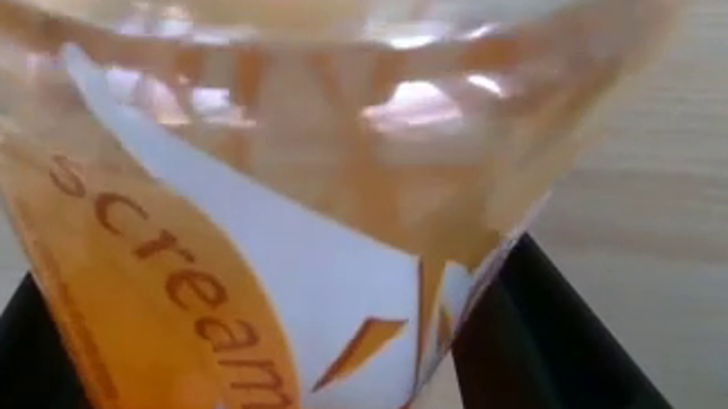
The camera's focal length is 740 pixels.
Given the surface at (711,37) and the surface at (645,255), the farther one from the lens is the surface at (711,37).
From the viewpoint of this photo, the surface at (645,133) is 26.6 cm away.
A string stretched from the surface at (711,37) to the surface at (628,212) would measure 9.3 cm.
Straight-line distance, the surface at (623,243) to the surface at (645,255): 0.7 cm.
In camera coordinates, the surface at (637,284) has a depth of 22.6 cm.
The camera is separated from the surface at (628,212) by 24.4 cm.
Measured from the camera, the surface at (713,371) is 20.9 cm away.
